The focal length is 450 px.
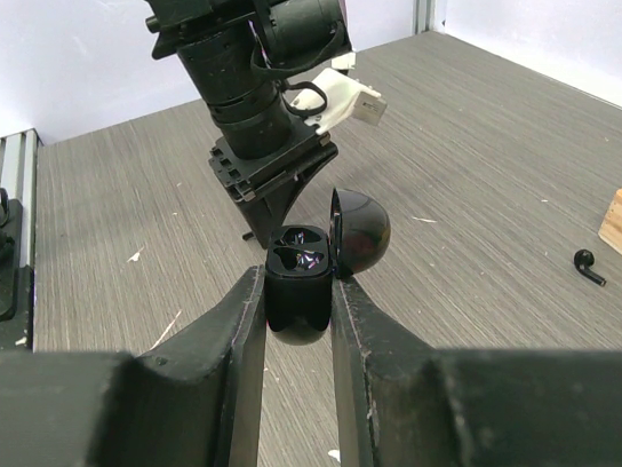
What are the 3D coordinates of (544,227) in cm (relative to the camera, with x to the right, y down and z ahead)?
(22.0, -0.6, 42.2)

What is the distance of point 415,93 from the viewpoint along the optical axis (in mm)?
649

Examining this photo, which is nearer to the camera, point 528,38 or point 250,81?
point 250,81

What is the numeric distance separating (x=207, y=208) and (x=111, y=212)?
11.6 centimetres

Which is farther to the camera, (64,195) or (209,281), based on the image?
(64,195)

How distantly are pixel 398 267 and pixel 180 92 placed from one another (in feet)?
1.751

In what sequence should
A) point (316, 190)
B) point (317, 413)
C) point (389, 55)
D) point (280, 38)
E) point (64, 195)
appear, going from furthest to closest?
point (389, 55), point (64, 195), point (316, 190), point (317, 413), point (280, 38)

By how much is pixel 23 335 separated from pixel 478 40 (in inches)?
31.26

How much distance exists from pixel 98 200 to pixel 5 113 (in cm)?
29.2

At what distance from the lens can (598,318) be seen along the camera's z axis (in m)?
0.344

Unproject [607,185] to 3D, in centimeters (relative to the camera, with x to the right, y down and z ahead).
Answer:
(30.2, -4.9, 45.6)

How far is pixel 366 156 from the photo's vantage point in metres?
0.541

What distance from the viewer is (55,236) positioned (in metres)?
0.489

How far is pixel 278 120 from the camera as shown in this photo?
0.350 metres

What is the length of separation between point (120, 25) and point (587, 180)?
25.86 inches

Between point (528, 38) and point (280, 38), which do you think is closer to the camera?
point (280, 38)

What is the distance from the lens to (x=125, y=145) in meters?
0.625

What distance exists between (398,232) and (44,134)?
60.1 centimetres

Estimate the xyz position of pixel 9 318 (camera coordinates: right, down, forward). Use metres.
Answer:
(-0.274, 0.077, 0.403)

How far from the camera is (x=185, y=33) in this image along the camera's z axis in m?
0.292

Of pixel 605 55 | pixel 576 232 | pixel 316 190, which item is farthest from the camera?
pixel 605 55

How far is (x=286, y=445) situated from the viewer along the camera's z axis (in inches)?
11.73

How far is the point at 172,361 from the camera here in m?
0.073
